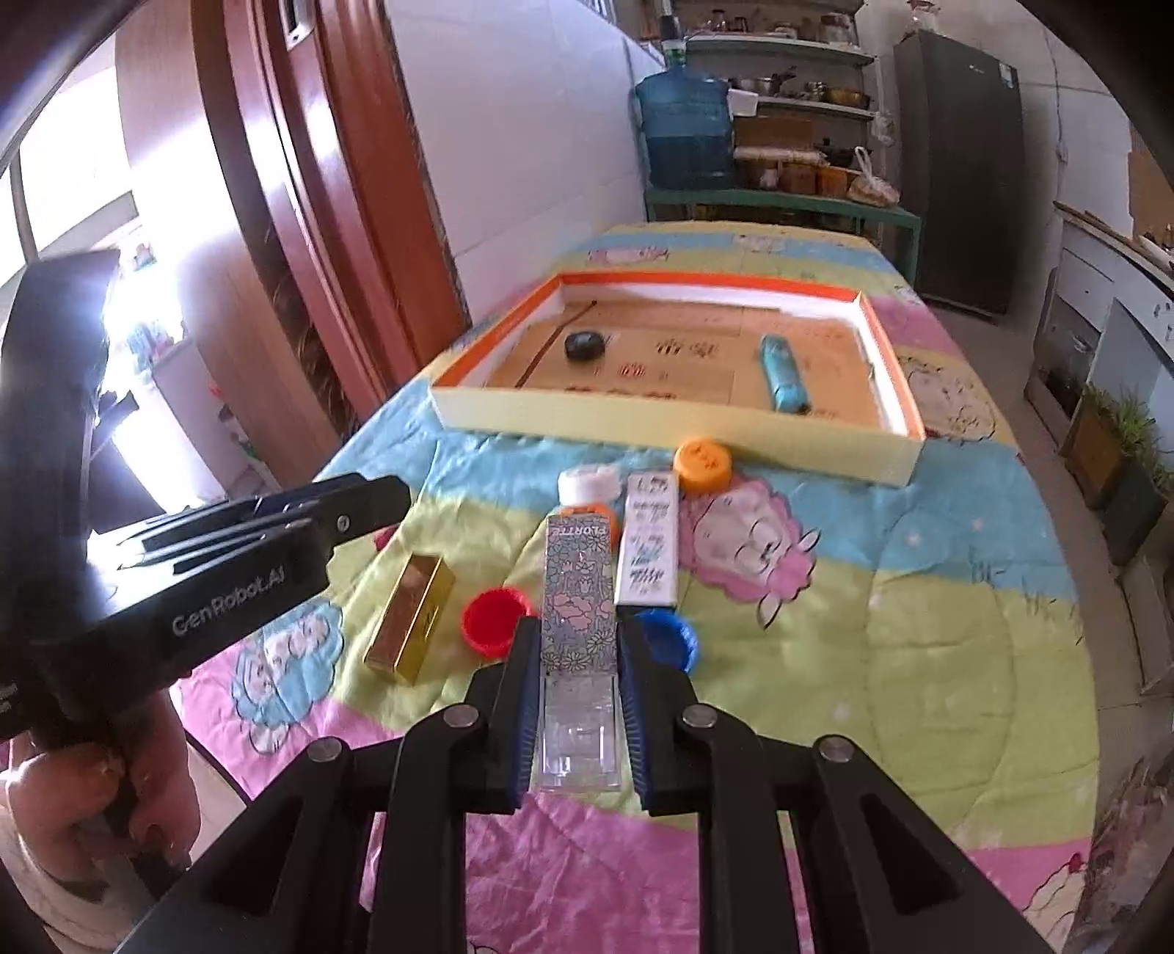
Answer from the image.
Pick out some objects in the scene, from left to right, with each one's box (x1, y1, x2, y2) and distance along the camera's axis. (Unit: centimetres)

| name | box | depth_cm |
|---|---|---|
| gold rectangular box | [364, 553, 455, 684] | 19.1 |
| shallow cardboard box | [431, 272, 925, 487] | 19.1 |
| red bottle cap | [462, 587, 533, 660] | 18.5 |
| orange bottle white cap | [558, 465, 622, 507] | 21.6 |
| white rectangular box | [615, 472, 679, 608] | 18.5 |
| blue bottle cap | [636, 609, 699, 674] | 16.3 |
| orange bottle cap | [674, 438, 732, 495] | 22.0 |
| teal tube | [760, 335, 811, 414] | 24.9 |

